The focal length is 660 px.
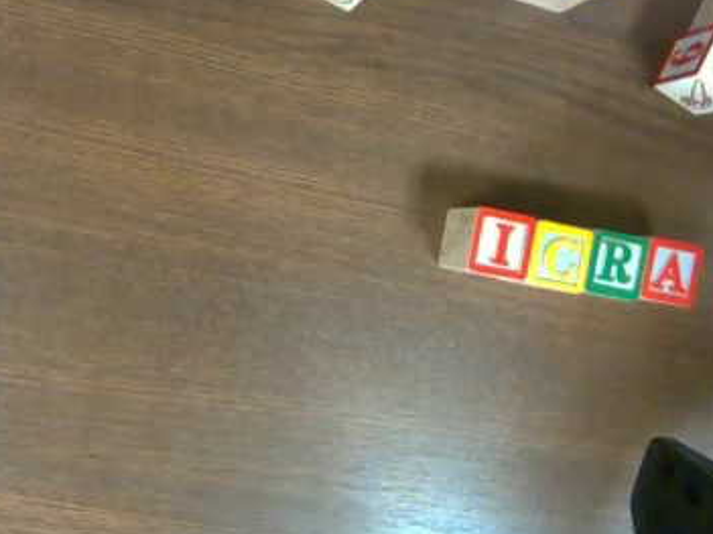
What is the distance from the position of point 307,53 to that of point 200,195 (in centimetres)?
8.3

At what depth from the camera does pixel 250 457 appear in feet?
1.015

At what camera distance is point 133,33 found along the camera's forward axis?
10.99 inches

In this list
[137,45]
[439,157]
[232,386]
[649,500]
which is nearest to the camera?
[649,500]

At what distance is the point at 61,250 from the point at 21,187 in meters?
0.032

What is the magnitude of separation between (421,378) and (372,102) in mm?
137

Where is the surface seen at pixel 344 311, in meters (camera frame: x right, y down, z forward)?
(-0.007, 0.021, 0.319)

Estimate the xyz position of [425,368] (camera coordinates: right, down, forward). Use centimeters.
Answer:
(3.3, 5.0, 33.4)

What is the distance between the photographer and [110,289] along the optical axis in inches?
11.17

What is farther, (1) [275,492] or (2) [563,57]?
(2) [563,57]

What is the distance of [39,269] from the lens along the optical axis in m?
0.273

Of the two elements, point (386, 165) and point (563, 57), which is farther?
point (563, 57)

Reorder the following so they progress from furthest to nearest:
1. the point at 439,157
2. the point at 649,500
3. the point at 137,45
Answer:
1. the point at 439,157
2. the point at 137,45
3. the point at 649,500

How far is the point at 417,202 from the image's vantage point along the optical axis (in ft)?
1.073

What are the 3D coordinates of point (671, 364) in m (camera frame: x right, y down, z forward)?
(0.168, 0.052, 0.380)

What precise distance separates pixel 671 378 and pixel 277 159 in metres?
0.245

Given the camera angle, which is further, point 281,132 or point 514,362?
point 514,362

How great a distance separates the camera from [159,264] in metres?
0.290

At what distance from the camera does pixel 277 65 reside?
0.301m

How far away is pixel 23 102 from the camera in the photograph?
0.874ft

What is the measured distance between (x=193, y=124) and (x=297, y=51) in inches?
2.33

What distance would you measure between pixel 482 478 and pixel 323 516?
0.278 feet

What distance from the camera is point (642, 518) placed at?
96 mm
